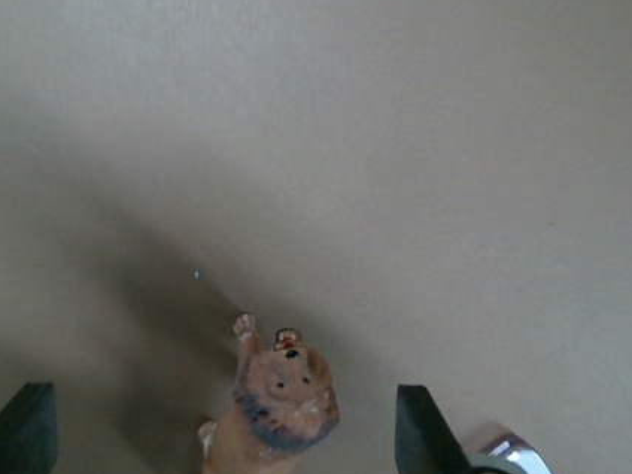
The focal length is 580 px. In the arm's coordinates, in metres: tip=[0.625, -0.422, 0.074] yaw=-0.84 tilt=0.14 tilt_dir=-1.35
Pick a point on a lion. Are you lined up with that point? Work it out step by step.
Lion: pixel (222, 449)
Spot straight below the gripper: (215, 302)
Error right in the picture ≈ 0.000 m
Error up in the picture ≈ -0.045 m
Picture right, in the arm's axes = (cos(yaw), sin(yaw)) = (cos(-0.84), sin(-0.84)) = (0.667, -0.745)
Picture up, in the arm's axes = (-sin(yaw), cos(yaw)) = (0.745, 0.667)
Move = error right × picture right + error up × picture up = 0.000 × (0.667, -0.745) + (-0.045) × (0.745, 0.667) = (-0.034, -0.030) m
New position = tip + move = (0.625, -0.422) + (-0.034, -0.030) = (0.591, -0.452) m
Length of the move = √((-0.034)² + (-0.030)²) = 0.045 m
Lined up (within 0.02 m)? 0.045 ≥ 0.02, so no
